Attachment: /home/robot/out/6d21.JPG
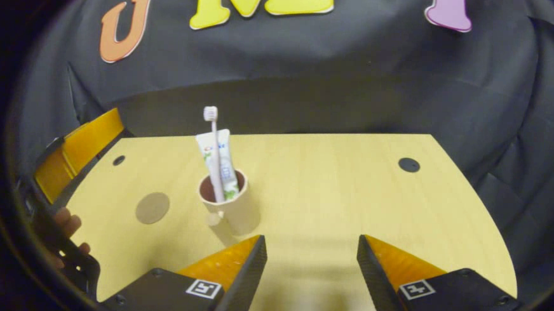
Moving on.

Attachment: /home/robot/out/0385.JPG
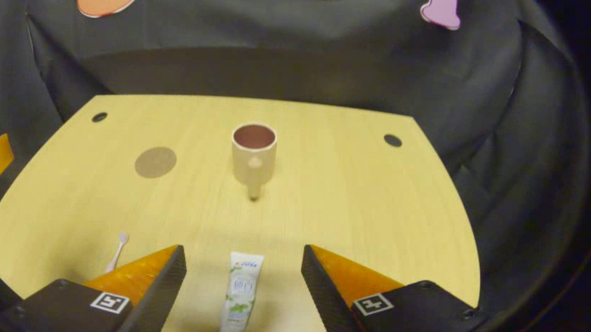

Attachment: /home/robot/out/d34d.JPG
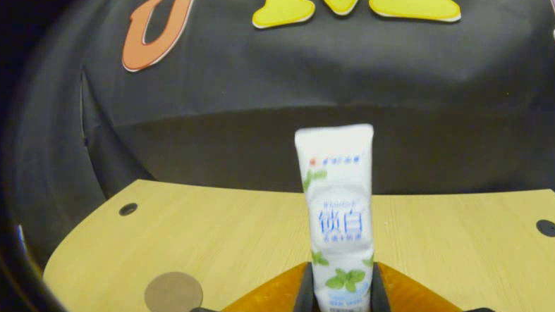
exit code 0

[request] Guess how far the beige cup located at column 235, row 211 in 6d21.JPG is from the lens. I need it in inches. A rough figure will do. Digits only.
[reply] 11
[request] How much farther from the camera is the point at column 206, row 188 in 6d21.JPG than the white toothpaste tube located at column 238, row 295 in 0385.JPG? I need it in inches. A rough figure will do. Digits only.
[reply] 2
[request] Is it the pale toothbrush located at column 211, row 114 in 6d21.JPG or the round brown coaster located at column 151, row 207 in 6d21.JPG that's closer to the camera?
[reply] pale toothbrush
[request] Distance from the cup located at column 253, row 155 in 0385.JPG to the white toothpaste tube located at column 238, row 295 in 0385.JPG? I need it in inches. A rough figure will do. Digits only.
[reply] 10
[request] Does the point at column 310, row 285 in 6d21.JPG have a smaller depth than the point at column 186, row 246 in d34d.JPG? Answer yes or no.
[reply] yes
